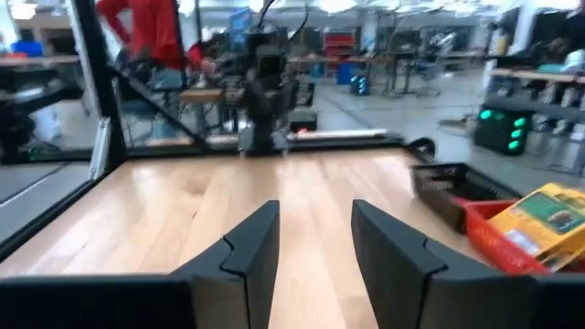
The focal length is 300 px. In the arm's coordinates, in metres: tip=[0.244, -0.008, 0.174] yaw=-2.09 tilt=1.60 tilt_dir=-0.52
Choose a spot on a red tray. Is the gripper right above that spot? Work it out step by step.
Red tray: at (506, 256)
Where the gripper would land: below the image
Offset right in the image ≈ 0.229 m
Offset up in the image ≈ 0.182 m
Image right, in the arm's axes = (cos(yaw), sin(yaw)) = (cos(-2.09), sin(-2.09)) = (-0.496, -0.868)
Image up, in the arm's axes = (-sin(yaw), cos(yaw)) = (0.868, -0.496)
Move = offset right * image right + offset up * image up = 0.229 * (-0.496, -0.868) + 0.182 * (0.868, -0.496) = (0.044, -0.289) m
New position = tip + move = (0.244, -0.008) + (0.044, -0.289) = (0.288, -0.297) m
Length of the move = sqrt(0.044^2 + (-0.289)^2) = 0.292 m
Lined up (within 0.02 m)? 0.292 >= 0.02, so no
